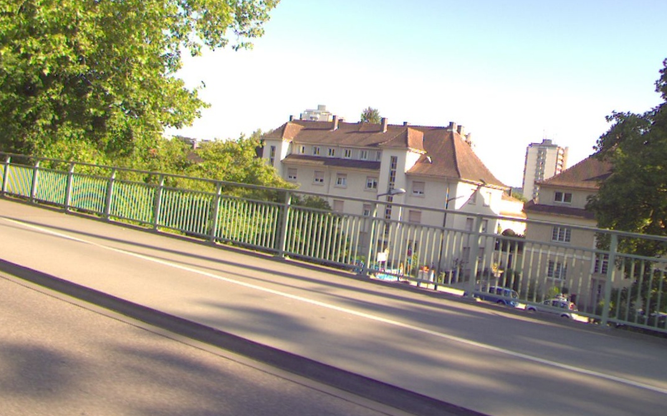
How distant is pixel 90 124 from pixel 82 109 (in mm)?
516

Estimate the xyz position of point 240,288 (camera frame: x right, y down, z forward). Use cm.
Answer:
(-124, 105, 866)

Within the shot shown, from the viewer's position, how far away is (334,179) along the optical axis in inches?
2727

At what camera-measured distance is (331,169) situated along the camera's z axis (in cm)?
6955

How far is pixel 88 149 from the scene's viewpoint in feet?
67.9

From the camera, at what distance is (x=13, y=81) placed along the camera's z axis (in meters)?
19.6

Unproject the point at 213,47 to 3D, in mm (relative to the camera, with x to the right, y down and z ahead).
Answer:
(-4508, -5944, 24267)

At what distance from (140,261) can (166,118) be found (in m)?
11.5

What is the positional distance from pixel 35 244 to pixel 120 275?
308 cm

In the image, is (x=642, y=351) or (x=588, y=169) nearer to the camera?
(x=642, y=351)

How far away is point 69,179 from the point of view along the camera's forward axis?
1779 centimetres

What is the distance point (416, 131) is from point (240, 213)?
51.5m

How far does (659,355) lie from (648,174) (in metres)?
8.34

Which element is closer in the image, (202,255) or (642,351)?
(642,351)

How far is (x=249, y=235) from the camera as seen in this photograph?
57.9 ft

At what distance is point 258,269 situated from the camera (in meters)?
10.6

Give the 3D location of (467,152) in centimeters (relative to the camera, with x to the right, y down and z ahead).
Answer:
(1461, -584, 6535)

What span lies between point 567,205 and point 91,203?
45475mm

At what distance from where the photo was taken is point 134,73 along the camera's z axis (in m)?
19.7

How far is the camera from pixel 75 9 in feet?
54.3

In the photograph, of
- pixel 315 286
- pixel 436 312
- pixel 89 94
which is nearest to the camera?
pixel 436 312

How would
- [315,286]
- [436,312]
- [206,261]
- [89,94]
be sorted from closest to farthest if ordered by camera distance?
[436,312]
[315,286]
[206,261]
[89,94]

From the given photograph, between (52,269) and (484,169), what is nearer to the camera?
(52,269)
